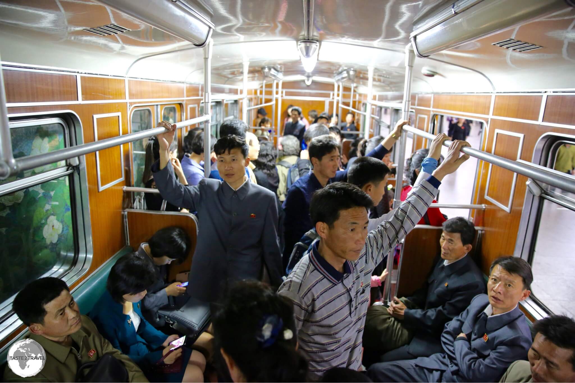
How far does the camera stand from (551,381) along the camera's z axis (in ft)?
5.66

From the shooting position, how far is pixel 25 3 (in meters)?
1.64

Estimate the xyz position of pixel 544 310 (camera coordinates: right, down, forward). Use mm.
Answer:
(1915, 886, 2777)

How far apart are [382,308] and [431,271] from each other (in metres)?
0.85

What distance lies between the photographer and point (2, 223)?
241cm

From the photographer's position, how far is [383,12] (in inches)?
96.5

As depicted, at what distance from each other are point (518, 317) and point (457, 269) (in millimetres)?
723

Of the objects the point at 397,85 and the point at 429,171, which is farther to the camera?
the point at 397,85

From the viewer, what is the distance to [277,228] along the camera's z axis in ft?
9.20

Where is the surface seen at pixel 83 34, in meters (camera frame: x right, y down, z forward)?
(-1.30, -1.00, 2.38)

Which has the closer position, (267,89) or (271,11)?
(271,11)

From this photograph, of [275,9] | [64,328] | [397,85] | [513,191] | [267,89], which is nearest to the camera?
[64,328]

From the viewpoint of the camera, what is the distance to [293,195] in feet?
10.0

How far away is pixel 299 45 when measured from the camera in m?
4.02

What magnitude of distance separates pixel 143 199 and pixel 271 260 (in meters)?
2.30

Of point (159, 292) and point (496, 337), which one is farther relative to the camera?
point (159, 292)

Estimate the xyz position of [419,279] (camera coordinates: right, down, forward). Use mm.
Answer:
(1295, 861, 3672)

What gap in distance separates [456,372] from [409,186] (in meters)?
2.28

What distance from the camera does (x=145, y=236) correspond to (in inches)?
152

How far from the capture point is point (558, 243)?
634cm

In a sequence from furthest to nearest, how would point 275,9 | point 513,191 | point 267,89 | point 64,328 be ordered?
point 267,89, point 513,191, point 275,9, point 64,328

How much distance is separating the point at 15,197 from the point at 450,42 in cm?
288

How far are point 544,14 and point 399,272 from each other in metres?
2.47
